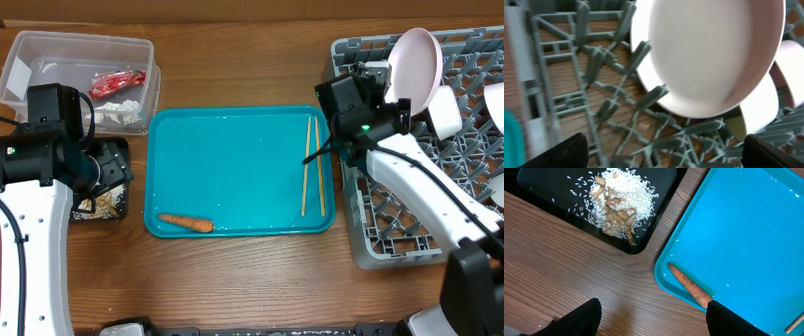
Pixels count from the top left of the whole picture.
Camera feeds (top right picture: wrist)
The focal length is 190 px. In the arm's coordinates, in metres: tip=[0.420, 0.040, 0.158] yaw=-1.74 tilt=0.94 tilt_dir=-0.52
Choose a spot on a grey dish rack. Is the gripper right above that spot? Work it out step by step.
Grey dish rack: pixel (556, 58)
Where the gripper would land: (610, 152)
Offset right in the image ≈ -0.078 m
Offset up in the image ≈ 0.104 m
Image right, in the arm's axes = (cos(yaw), sin(yaw)) = (cos(-1.74), sin(-1.74)) = (-0.168, -0.986)
Image up, in the arm's axes = (-sin(yaw), cos(yaw)) = (0.986, -0.168)
Move = offset right × image right + offset up × image up = -0.078 × (-0.168, -0.986) + 0.104 × (0.986, -0.168) = (0.116, 0.059) m
Goal = tip + move = (0.420, 0.040) + (0.116, 0.059) = (0.536, 0.099) m
Length of the move = √(0.116² + 0.059²) = 0.130 m
Lined up (within 0.02 m)? 0.130 ≥ 0.02, so no
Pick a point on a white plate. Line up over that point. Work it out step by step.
White plate: pixel (714, 40)
Where the gripper would land: (610, 152)
Offset right in the image ≈ 0.070 m
Offset up in the image ≈ 0.105 m
Image right, in the arm's axes = (cos(yaw), sin(yaw)) = (cos(-1.74), sin(-1.74)) = (-0.168, -0.986)
Image up, in the arm's axes = (-sin(yaw), cos(yaw)) = (0.986, -0.168)
Move = offset right × image right + offset up × image up = 0.070 × (-0.168, -0.986) + 0.105 × (0.986, -0.168) = (0.092, -0.087) m
Goal = tip + move = (0.420, 0.040) + (0.092, -0.087) = (0.512, -0.047) m
Length of the move = √(0.092² + (-0.087)²) = 0.127 m
Lined up before moving (within 0.02 m)? 0.127 ≥ 0.02, so no
